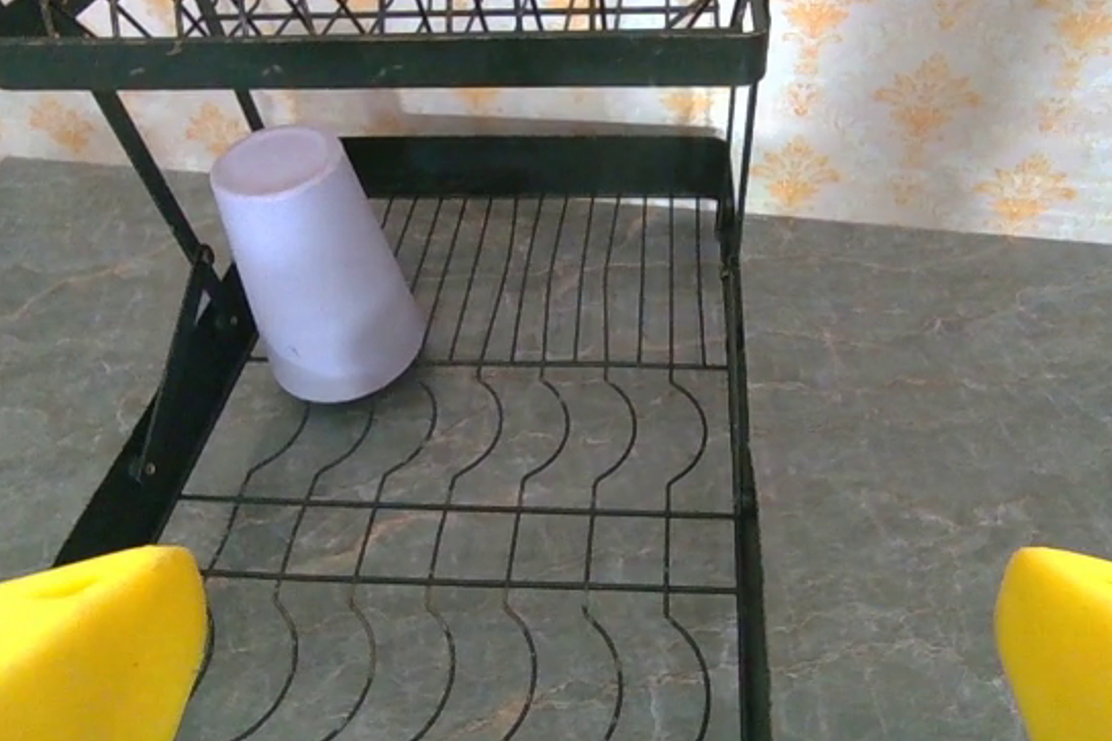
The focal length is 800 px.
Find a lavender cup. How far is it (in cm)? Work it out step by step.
Location: (315, 274)
Edges: (268, 129), (366, 395)
Size in pixels = sqrt((366 - 268)^2 + (395 - 129)^2) = 283 px
Actual size ≈ 14.6 cm
Depth = focal length * actual size / size in pixels = 800 * 14.6 / 283 = 41.3 cm
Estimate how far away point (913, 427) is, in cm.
42.6
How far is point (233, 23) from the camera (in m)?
0.53
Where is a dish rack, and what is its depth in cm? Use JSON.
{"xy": [737, 417], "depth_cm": 35.9}
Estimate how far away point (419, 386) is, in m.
0.44
